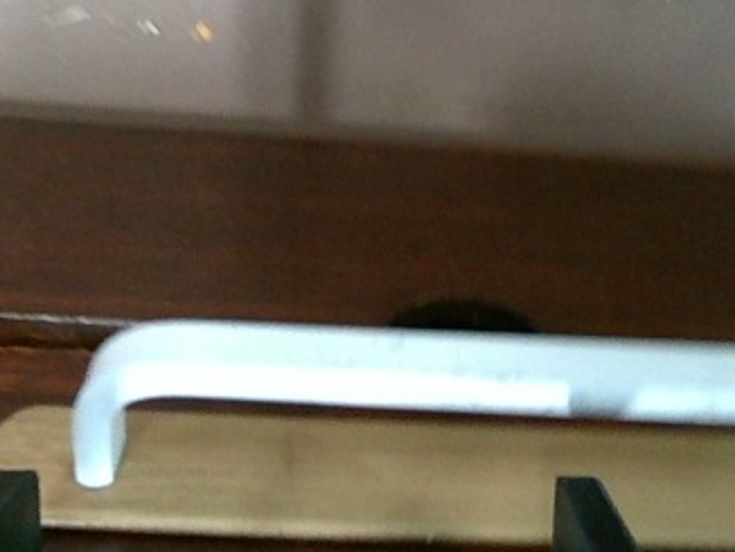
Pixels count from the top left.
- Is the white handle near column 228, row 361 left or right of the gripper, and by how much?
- Left: 12 mm.
